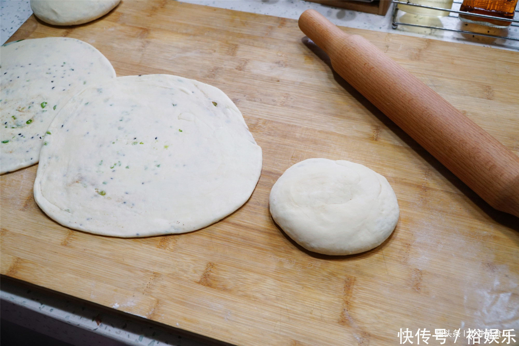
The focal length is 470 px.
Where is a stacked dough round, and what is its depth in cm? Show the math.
Location: (146, 158)
Edges: (37, 172), (257, 146)
Size in the image = sqrt((257 - 37)^2 + (172 - 146)^2) = 222 px
Actual size: about 21.5 cm
Depth = focal length * actual size / size in the image = 470 * 21.5 / 222 = 45.5 cm
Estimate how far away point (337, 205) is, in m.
0.407
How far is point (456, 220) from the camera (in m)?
0.429
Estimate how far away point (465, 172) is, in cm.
43.2
